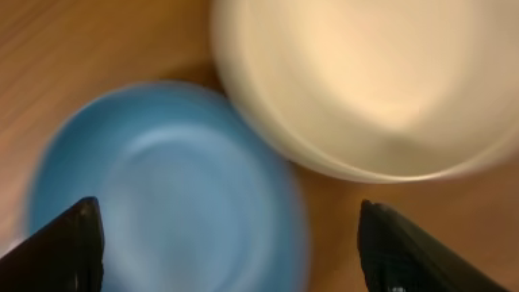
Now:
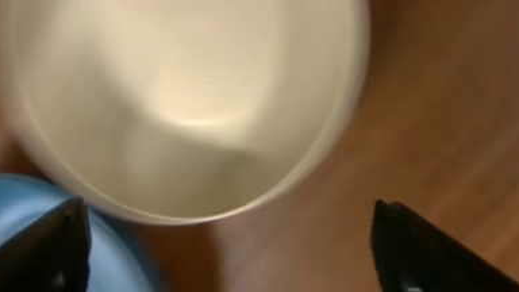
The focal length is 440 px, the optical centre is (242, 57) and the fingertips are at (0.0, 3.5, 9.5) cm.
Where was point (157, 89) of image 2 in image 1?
[332, 65]
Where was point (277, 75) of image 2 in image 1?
[456, 84]
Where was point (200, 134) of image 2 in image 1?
[364, 113]
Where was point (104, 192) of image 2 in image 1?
[286, 123]
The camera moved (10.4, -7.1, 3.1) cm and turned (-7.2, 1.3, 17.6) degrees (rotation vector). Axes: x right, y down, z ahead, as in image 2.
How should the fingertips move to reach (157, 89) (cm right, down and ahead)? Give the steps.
In image 1: (332, 65)
Lens distortion: small
Without the rotation = (332, 65) rotated by (7.2, -1.3, -17.6) degrees = (312, -16)
Shift in x = 312 - 157 = 155 px
Pixels from centre = 312 - 242 = 70 px
Depth = (focal length * move right - pixels from centre * move ahead) / shift = (440 * 10.4 - 70 * 3.1) / 155 = (4576 - 217) / 155 = 4359 / 155 = 28.1 cm
Right of the camera = (x - centre x) * depth / focal length = (157 - 242) * 28.1 / 440 = -5.4 cm
Down from the camera = (y - centre y) * depth / focal length = (89 - 57) * 28.1 / 440 = 2.0 cm
Offset = (right, down, depth) - fingertips = (-5.4, 2.0, 28.1) - (0.0, 3.5, 9.5) = (-5.4, -1.5, 18.6) cm
Is that point where the fingertips would close? no
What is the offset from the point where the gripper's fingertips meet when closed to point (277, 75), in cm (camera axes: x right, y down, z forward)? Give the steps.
In image 1: (456, 84)
Lens distortion: small
Without the rotation = (456, 84) rotated by (7.2, -1.3, -17.6) degrees = (436, -35)
Shift in x = 436 - 277 = 159 px
Pixels from centre = 436 - 242 = 194 px
Depth = (focal length * move right - pixels from centre * move ahead) / shift = (440 * 10.4 - 194 * 3.1) / 159 = (4576 - 601.4) / 159 = 3974.6 / 159 = 25.0 cm
Right of the camera = (x - centre x) * depth / focal length = (277 - 242) * 25.0 / 440 = 2.0 cm
Down from the camera = (y - centre y) * depth / focal length = (75 - 57) * 25.0 / 440 = 1.0 cm
Offset = (right, down, depth) - fingertips = (2.0, 1.0, 25.0) - (0.0, 3.5, 9.5) = (2.0, -2.5, 15.5) cm
Is that point where the fingertips would close? no
